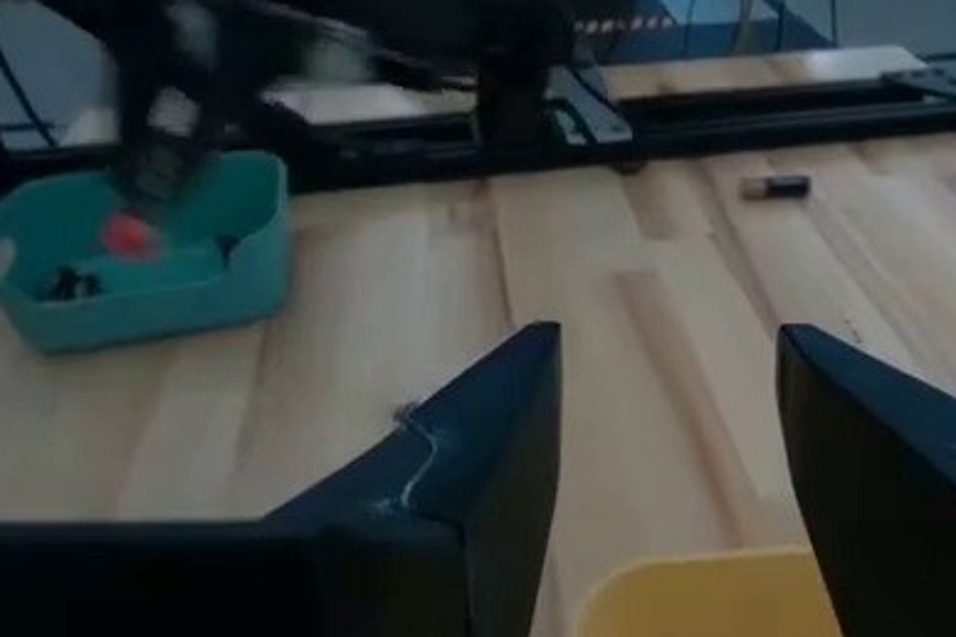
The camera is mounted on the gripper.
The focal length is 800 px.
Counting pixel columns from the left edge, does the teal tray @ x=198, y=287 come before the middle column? yes
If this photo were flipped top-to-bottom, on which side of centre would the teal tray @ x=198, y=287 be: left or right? left
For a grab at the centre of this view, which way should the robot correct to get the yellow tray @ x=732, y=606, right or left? right
